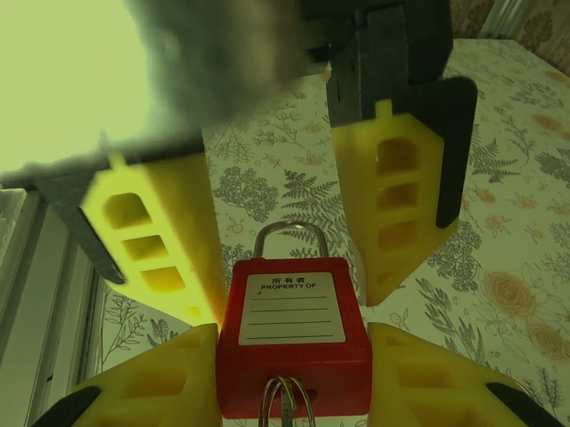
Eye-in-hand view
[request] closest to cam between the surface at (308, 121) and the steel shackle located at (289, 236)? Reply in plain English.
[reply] The surface at (308, 121) and the steel shackle located at (289, 236) differ in depth, and the closer of them is the steel shackle located at (289, 236).
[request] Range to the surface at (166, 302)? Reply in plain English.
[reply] Relative to the camera, the surface at (166, 302) sits at a depth of 10.0 centimeters.
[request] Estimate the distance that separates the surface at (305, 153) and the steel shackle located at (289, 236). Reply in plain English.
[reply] The steel shackle located at (289, 236) lies at a distance from the surface at (305, 153) of about 11.6 centimeters.
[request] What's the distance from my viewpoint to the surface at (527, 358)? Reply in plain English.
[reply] Along the camera's viewing axis, the surface at (527, 358) is 24.5 centimeters out.
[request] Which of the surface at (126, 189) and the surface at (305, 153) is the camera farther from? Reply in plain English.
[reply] Looking at the surface at (126, 189) and the surface at (305, 153), the one further back is the surface at (305, 153).
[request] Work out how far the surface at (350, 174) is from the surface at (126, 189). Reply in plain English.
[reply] The straight-line distance between the surface at (350, 174) and the surface at (126, 189) is 5.5 centimeters.
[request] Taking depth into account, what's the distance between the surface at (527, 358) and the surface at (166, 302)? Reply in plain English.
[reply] The distance from the surface at (527, 358) to the surface at (166, 302) is 26.4 centimeters.
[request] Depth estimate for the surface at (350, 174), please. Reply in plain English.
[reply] The surface at (350, 174) lies at roughly 9.1 centimeters from the camera.
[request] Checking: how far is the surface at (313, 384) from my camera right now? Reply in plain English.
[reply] The depth of the surface at (313, 384) is 8.0 centimeters.
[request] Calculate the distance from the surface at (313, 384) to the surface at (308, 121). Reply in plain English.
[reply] The surface at (308, 121) lies at a distance from the surface at (313, 384) of about 36.8 centimeters.
